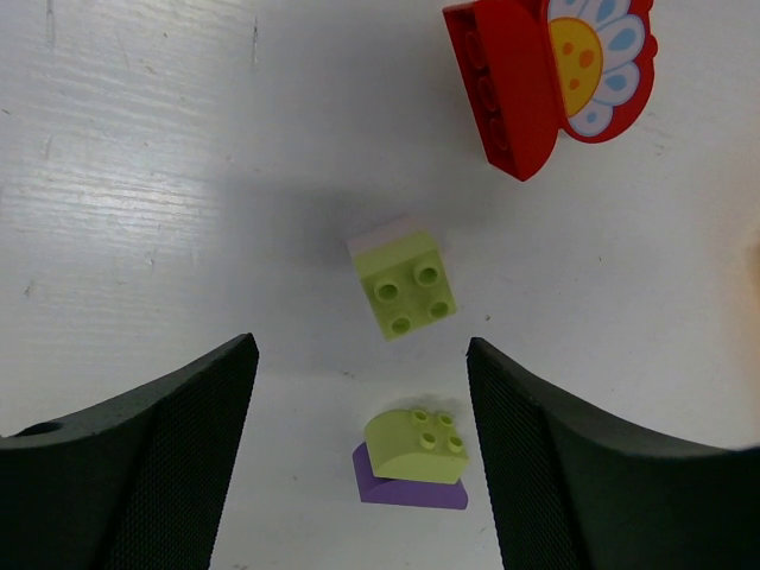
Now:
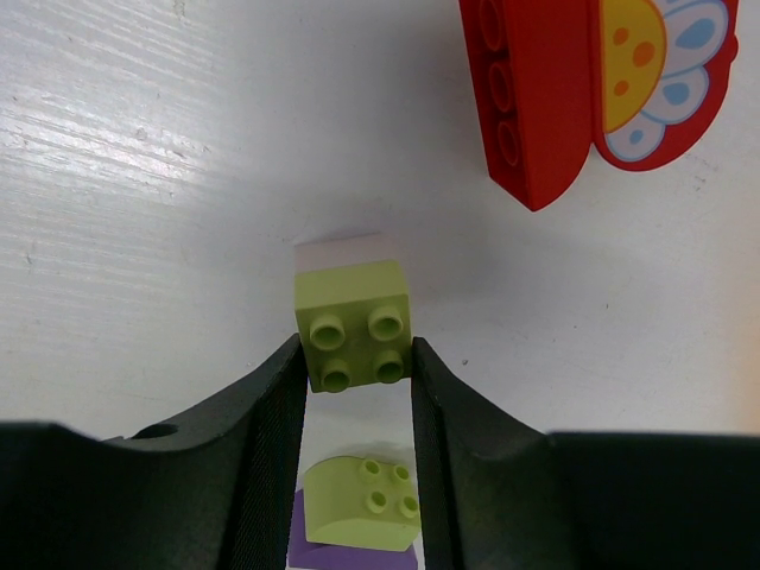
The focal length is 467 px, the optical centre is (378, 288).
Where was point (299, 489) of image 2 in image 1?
[362, 443]
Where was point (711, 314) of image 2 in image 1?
[692, 258]
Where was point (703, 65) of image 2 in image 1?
[632, 61]
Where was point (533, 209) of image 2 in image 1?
[522, 180]
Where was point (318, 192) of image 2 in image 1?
[360, 189]
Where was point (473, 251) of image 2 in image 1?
[483, 223]
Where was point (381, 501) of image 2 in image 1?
[431, 439]
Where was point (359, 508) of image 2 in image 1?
[414, 446]
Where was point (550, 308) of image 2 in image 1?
[552, 264]
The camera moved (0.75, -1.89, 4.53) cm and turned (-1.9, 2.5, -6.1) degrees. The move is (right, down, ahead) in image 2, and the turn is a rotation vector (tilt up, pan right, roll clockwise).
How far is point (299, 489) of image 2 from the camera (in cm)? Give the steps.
In image 1: (362, 443)
Lens distortion: small
Without the rotation = (362, 443) rotated by (1.9, -2.5, 6.1) degrees = (326, 423)
Parallax in y = 423 - 489 = -66 px
Pixels from centre = 423 - 288 = 135 px
Depth = (focal length * move down - pixels from centre * move ahead) / parallax = (467 * (-1.89) - 135 * 4.53) / (-66) = (-882.63 - 611.55) / (-66) = -1494.18 / (-66) = 22.6 cm
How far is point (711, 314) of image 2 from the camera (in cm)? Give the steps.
In image 1: (692, 258)
Lens distortion: small
Without the rotation = (692, 258) rotated by (1.9, -2.5, 6.1) degrees = (666, 275)
Parallax in x = 666 - 711 = -45 px
Pixels from centre = 666 - 378 = 288 px
Depth = (focal length * move right - pixels from centre * move ahead) / parallax = (467 * 0.75 - 288 * 4.53) / (-45) = (350.25 - 1304.64) / (-45) = -954.39 / (-45) = 21.2 cm
